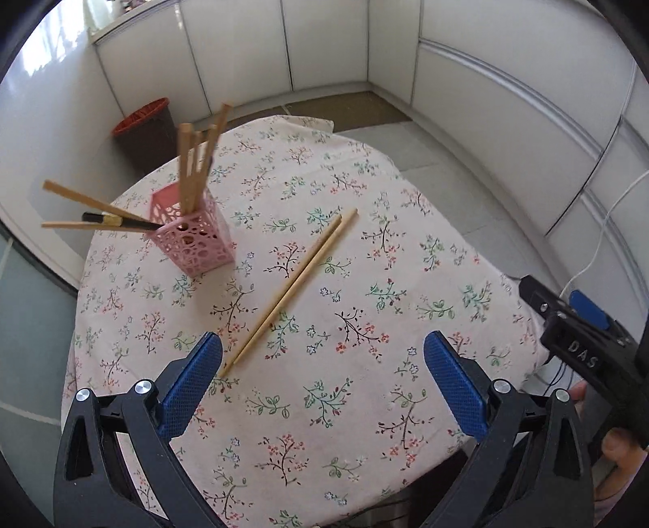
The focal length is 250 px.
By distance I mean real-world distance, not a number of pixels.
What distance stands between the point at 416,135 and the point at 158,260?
3.211 ft

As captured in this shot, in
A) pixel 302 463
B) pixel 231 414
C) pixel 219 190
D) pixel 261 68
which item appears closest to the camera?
pixel 302 463

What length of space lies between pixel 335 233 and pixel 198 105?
1.057 metres

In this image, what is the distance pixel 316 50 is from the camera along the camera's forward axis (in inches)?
32.46

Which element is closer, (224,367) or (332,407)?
(332,407)

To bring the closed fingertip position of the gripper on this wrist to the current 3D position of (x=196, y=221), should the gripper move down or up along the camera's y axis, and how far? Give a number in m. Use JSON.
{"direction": "up", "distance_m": 0.078}

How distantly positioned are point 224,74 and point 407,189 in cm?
100.5

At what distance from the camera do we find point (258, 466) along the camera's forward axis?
177 mm

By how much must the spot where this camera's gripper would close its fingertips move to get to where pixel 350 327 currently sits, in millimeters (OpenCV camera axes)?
(27, 28, 118)

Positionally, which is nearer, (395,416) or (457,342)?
(395,416)

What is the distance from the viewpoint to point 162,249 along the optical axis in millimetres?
227

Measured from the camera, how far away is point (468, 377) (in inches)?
2.84

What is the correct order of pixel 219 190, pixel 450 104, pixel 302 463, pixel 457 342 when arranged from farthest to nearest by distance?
pixel 450 104
pixel 219 190
pixel 457 342
pixel 302 463

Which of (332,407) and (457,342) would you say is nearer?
(332,407)

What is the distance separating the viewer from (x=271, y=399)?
0.703ft

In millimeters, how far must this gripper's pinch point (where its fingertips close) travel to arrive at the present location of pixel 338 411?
127

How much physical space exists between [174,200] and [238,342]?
18.2 centimetres

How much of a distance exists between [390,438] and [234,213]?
1.121 feet

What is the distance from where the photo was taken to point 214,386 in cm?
22.0

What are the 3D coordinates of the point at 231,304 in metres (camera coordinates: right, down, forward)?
(-0.105, 0.044, 0.268)

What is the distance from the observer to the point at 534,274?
20.90 inches

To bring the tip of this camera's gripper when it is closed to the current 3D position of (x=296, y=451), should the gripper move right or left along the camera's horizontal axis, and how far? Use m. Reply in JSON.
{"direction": "left", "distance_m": 0.026}

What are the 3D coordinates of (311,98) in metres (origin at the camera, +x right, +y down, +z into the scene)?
(-0.066, -0.848, 1.066)

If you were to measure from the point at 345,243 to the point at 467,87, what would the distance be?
2.313ft

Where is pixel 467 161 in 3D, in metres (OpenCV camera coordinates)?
(0.509, -0.373, 0.734)

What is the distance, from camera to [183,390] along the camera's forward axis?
7.1 centimetres

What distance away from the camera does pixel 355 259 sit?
0.289 meters
